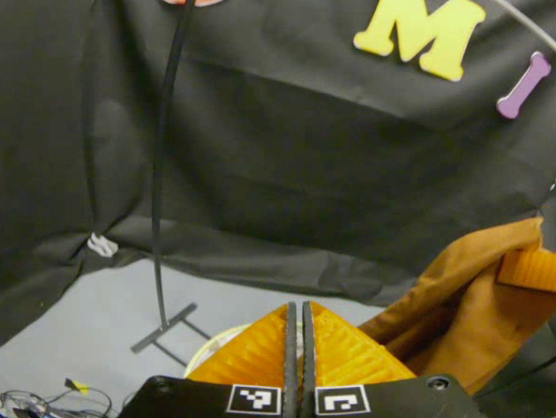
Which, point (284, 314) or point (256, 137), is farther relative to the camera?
point (256, 137)

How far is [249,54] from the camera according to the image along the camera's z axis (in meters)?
0.644

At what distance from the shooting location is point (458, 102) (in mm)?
665

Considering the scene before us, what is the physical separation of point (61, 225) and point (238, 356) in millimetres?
1050

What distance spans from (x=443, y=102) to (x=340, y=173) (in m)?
0.362

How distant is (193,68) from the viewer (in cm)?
67.0

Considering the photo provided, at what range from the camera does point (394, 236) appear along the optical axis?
94.7 cm

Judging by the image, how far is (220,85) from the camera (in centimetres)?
69.3

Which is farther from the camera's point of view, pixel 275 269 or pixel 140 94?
pixel 275 269

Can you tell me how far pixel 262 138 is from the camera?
0.773m

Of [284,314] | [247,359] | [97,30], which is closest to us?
[247,359]

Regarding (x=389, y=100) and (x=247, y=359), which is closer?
(x=247, y=359)

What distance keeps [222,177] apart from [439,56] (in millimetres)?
705

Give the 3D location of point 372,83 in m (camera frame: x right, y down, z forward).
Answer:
(0.230, -0.350, 0.664)

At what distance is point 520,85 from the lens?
1.974 feet

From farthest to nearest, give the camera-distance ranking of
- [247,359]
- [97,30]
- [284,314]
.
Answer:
[97,30] > [284,314] > [247,359]

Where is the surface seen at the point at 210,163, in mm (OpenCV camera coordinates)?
(-192, -139, 832)

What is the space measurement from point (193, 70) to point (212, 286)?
2.530 ft

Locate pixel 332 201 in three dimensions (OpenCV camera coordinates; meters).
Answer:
(0.158, -0.024, 0.878)

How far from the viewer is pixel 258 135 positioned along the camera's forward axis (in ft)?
2.521

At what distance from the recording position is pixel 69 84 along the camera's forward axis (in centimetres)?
59.7

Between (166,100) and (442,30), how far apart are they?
0.683m

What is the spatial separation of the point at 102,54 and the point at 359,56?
2.318 ft
